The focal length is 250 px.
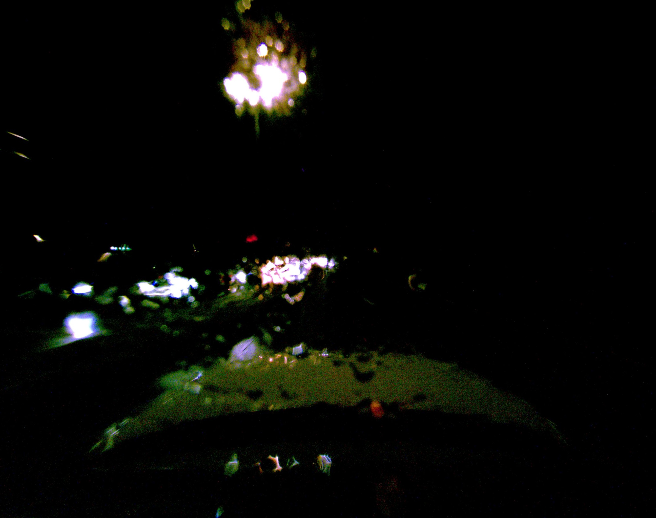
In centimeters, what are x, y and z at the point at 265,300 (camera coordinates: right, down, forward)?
(-248, 156, 905)

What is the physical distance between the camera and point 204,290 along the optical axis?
10.4 metres

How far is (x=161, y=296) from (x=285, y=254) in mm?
4790

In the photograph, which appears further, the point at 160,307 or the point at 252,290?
the point at 252,290

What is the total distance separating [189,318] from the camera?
20.0 feet

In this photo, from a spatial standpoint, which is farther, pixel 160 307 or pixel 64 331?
pixel 160 307

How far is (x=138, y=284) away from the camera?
28.6 ft

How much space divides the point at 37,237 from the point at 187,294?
29.7 metres

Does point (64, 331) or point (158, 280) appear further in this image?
point (158, 280)

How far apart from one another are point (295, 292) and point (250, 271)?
5623 millimetres

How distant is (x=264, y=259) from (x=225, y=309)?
11.1 ft

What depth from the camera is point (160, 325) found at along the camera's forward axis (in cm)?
561

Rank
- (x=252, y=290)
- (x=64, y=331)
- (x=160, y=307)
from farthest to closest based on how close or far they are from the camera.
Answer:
(x=252, y=290) > (x=160, y=307) > (x=64, y=331)

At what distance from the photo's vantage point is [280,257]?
1051 centimetres

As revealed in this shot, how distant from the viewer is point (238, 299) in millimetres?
9657

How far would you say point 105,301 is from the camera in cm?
965

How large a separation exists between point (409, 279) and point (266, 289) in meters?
9.60

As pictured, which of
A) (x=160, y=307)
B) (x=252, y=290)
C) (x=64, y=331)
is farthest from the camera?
(x=252, y=290)

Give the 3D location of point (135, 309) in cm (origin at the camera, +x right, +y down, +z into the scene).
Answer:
(-696, 180, 865)

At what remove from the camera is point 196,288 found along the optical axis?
9.66 meters

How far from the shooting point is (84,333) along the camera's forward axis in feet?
18.3

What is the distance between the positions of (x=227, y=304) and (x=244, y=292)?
3.48 m

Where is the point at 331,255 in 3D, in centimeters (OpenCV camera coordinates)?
(-33, -49, 6738)
